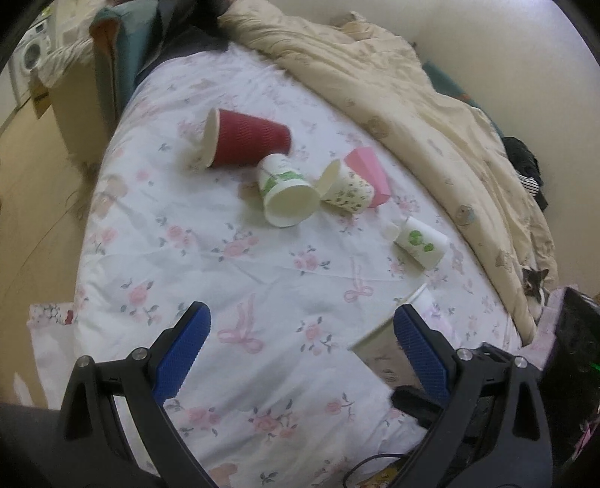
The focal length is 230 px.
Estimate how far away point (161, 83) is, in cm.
32.1
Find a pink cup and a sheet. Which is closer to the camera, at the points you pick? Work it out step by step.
Pink cup: pixel (363, 160), depth ≈ 37.0 cm
Sheet: pixel (273, 402), depth ≈ 19.6 cm
Comparison: 19.6 < 37.0
Closer to the camera: sheet
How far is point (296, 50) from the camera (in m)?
0.505
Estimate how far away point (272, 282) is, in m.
0.263
